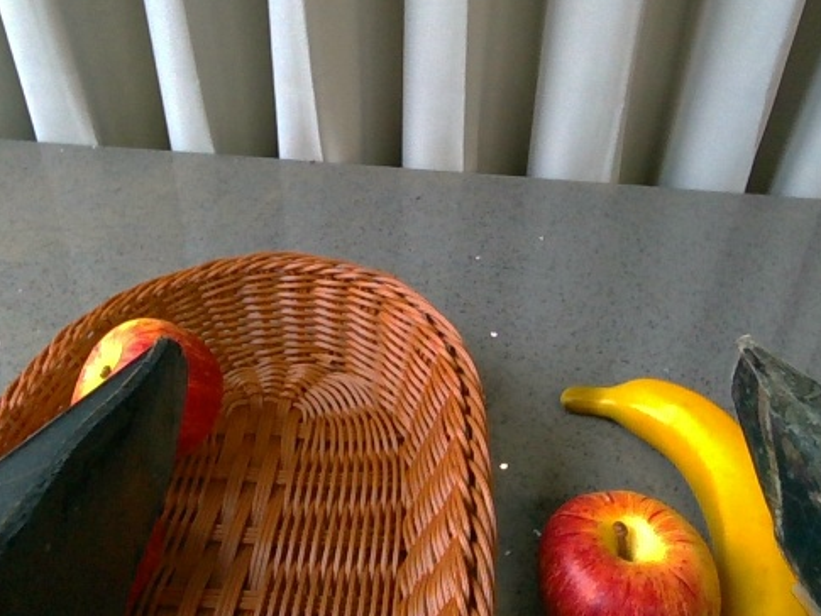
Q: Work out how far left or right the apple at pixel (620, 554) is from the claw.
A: right: 8.8 cm
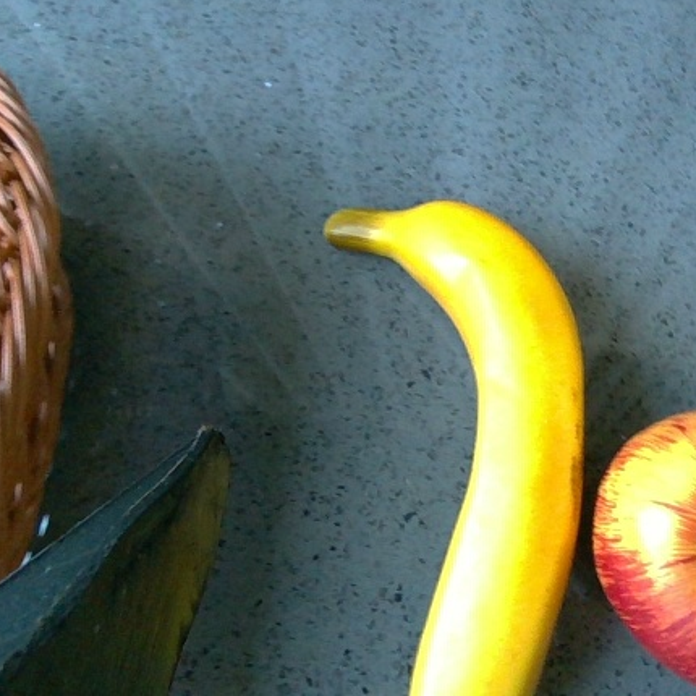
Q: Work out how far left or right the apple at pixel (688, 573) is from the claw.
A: right: 5.3 cm
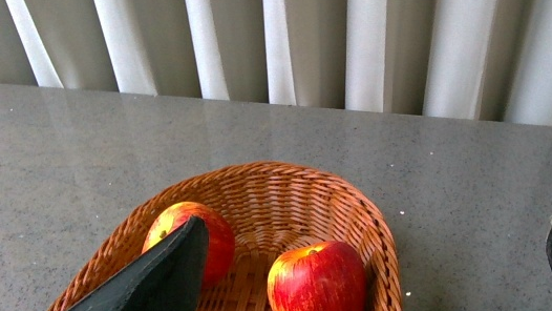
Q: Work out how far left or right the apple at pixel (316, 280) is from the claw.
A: left: 2.1 cm
